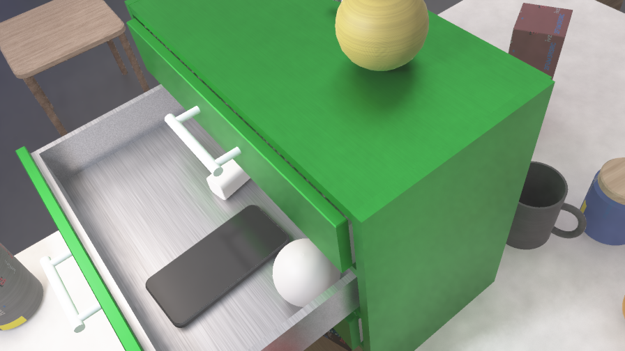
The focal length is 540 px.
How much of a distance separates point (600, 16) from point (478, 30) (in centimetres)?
24.4

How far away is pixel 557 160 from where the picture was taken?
0.861 meters

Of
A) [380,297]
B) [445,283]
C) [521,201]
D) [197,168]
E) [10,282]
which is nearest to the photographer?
[380,297]

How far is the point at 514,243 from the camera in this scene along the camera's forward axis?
0.762m

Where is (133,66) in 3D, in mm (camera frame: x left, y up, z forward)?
(734, 448, 2205)

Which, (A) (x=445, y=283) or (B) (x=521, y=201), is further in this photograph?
(B) (x=521, y=201)

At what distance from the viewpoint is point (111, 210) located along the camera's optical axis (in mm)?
652

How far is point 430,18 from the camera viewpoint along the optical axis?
54.6 centimetres

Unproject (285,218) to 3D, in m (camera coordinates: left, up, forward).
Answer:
(0.031, -0.049, 0.616)

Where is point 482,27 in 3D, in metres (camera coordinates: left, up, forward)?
(-0.348, 0.303, 1.101)

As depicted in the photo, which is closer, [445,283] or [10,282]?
[445,283]

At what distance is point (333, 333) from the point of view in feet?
2.208

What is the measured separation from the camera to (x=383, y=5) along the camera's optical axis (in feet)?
1.459

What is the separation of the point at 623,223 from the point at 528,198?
0.130 m

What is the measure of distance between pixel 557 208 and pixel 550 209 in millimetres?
14

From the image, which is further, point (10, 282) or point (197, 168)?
point (10, 282)

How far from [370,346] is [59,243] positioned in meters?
0.558

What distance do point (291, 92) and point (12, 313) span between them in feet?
1.786

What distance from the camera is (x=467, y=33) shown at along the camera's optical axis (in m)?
0.524

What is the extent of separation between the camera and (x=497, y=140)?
1.518 feet

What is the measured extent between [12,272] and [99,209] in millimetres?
190

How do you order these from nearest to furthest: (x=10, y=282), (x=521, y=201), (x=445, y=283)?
(x=445, y=283) < (x=10, y=282) < (x=521, y=201)

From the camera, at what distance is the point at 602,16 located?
1081 mm
